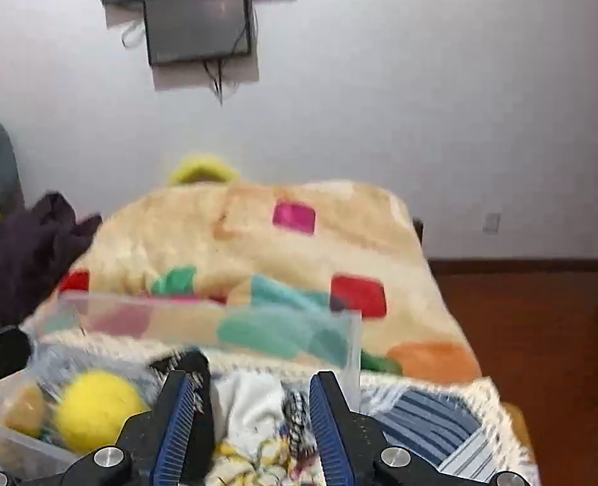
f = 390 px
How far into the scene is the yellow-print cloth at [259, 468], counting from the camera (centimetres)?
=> 17.2 cm
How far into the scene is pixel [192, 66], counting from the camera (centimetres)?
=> 134.5 cm
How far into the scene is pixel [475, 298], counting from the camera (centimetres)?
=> 153.7 cm
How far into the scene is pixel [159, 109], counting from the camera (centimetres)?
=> 140.5 cm
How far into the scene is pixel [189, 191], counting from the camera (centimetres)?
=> 83.1 cm
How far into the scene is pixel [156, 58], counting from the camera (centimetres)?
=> 126.0 cm
